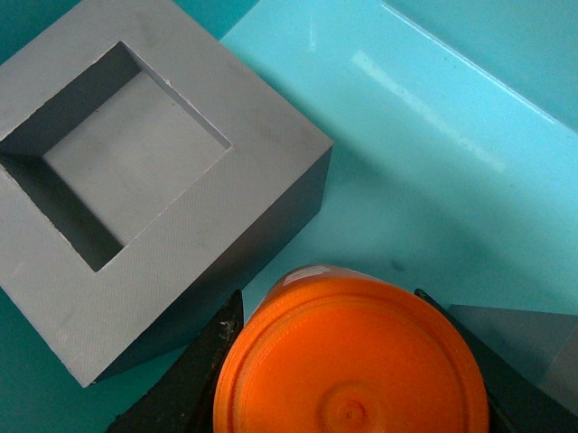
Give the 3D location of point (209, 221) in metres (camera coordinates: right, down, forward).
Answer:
(-0.021, 0.000, 0.095)

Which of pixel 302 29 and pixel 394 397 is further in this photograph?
pixel 302 29

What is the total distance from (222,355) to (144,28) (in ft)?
0.323

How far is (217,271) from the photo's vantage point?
0.340 ft

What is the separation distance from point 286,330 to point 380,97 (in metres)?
0.156

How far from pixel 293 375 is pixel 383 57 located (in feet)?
0.589

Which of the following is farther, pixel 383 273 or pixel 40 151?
pixel 383 273

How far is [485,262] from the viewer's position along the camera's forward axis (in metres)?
0.168

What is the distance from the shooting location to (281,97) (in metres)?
0.101

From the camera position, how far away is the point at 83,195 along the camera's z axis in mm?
111

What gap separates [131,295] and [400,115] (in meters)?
0.154

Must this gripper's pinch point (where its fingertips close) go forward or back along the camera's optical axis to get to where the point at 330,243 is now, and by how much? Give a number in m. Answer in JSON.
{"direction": "forward", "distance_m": 0.072}

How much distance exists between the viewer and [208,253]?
93 millimetres

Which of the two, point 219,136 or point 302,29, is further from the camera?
point 302,29

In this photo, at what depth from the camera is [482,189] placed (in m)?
0.175

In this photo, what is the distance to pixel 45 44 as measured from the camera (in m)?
0.108

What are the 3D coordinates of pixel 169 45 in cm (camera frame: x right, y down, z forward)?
(-3.6, -5.3, 10.7)

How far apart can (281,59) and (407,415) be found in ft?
0.599

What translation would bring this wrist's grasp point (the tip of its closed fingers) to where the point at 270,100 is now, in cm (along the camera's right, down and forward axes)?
(-1.3, -5.6, 0.1)

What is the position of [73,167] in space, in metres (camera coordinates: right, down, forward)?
(-0.068, -0.017, 0.113)

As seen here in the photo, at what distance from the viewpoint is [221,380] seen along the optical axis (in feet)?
0.212

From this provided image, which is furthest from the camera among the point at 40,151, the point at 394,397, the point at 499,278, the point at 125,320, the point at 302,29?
the point at 302,29

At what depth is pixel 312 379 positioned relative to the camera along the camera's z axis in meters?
0.064

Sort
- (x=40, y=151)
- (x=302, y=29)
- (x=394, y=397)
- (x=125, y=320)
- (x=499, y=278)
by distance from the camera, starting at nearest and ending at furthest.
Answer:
(x=394, y=397) < (x=125, y=320) < (x=40, y=151) < (x=499, y=278) < (x=302, y=29)

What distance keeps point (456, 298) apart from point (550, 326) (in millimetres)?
71

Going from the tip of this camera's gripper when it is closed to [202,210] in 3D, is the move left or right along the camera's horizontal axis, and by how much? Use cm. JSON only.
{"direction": "left", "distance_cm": 3.1}

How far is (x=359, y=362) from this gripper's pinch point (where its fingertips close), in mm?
37
